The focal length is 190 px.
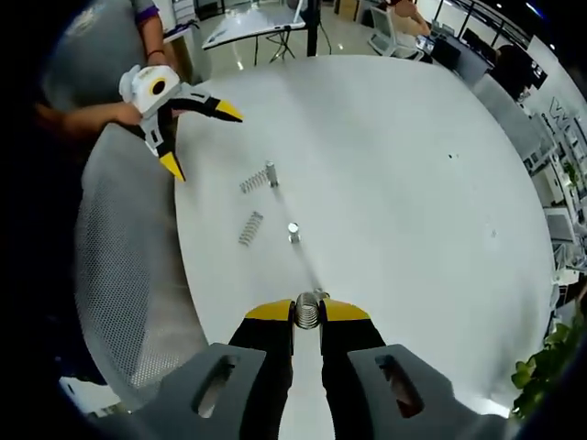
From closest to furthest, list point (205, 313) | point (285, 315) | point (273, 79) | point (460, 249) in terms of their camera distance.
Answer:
1. point (285, 315)
2. point (205, 313)
3. point (460, 249)
4. point (273, 79)

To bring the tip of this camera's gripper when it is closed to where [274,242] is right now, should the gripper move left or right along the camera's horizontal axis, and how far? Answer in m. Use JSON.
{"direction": "left", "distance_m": 0.042}

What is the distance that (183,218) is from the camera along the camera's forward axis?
287mm

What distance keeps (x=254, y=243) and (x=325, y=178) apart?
152mm

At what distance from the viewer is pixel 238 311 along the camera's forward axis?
0.240m

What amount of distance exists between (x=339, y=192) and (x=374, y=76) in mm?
442

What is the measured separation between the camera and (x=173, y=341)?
0.620 ft

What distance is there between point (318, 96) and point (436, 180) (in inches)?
12.53

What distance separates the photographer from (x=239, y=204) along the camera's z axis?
29.5 cm

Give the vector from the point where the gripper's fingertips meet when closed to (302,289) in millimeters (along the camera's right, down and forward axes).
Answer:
(-2, 39, 128)

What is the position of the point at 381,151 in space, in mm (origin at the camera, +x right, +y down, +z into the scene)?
(153, -123, 337)

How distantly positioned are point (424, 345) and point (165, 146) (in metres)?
0.495

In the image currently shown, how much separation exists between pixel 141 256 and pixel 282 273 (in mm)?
228

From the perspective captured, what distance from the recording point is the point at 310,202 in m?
0.298

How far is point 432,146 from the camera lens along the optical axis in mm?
352

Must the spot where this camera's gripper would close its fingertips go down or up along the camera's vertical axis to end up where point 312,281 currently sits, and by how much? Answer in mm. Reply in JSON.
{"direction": "down", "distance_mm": 29}

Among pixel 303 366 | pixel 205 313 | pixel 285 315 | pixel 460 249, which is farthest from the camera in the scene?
pixel 460 249

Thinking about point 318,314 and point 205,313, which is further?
point 205,313

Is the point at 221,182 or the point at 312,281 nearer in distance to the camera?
the point at 312,281

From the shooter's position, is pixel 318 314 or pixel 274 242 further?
pixel 274 242

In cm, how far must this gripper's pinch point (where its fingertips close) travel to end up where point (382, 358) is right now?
8.0

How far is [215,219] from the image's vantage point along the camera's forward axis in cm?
28.7

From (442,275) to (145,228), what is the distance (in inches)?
19.97

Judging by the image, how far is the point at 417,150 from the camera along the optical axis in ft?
1.127

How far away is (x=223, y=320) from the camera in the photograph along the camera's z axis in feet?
0.767

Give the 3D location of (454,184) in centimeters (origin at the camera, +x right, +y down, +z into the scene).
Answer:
(33.0, -6.7, 31.9)

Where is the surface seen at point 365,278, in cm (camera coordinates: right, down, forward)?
(9.2, 9.0, 25.8)
